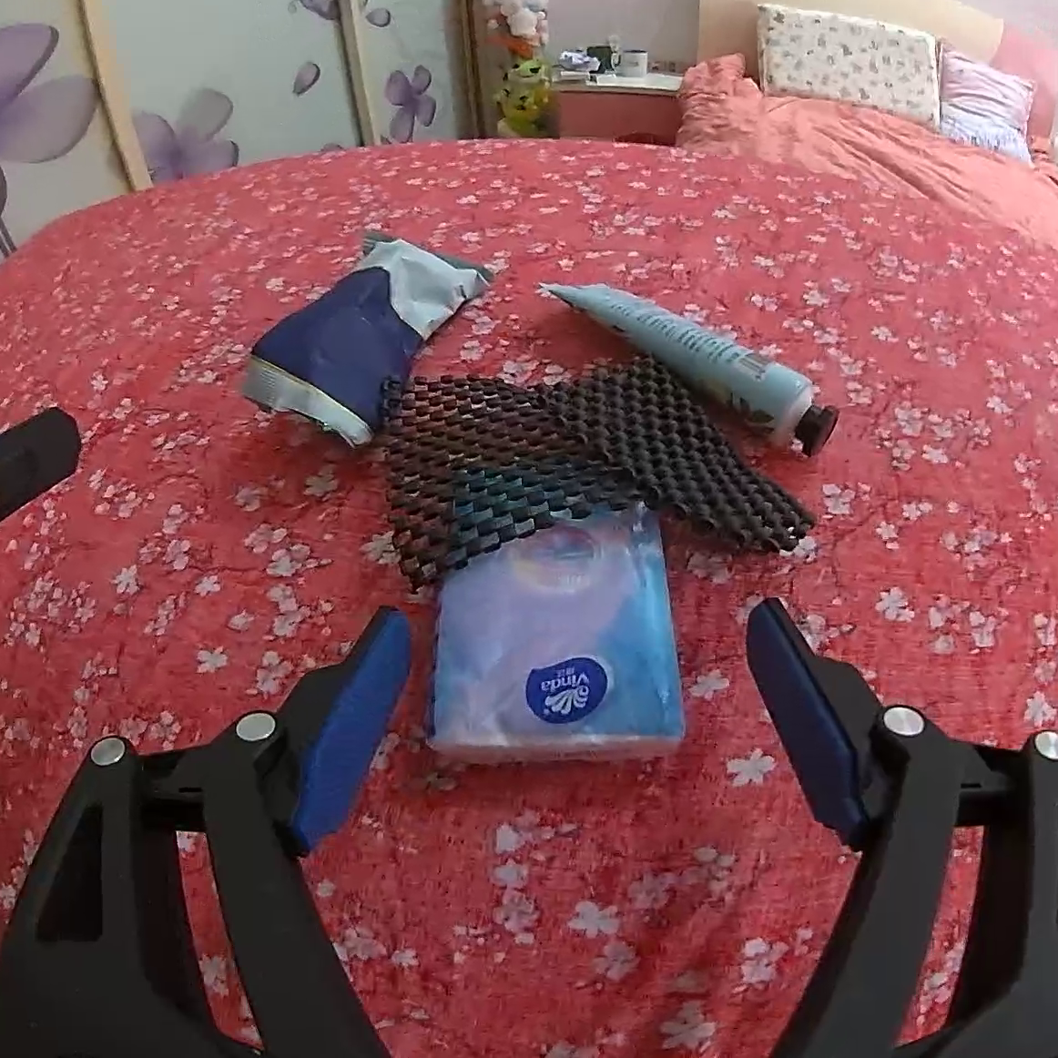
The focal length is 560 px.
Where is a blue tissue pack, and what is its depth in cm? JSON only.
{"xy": [561, 635], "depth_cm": 11.3}
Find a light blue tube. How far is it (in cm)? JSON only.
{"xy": [693, 353], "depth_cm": 17.3}
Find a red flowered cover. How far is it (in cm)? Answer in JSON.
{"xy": [993, 440], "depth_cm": 17.6}
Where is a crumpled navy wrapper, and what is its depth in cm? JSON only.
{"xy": [351, 340], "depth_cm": 15.8}
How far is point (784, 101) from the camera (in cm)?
133.0
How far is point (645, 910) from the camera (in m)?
0.092
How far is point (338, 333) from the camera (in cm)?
15.6
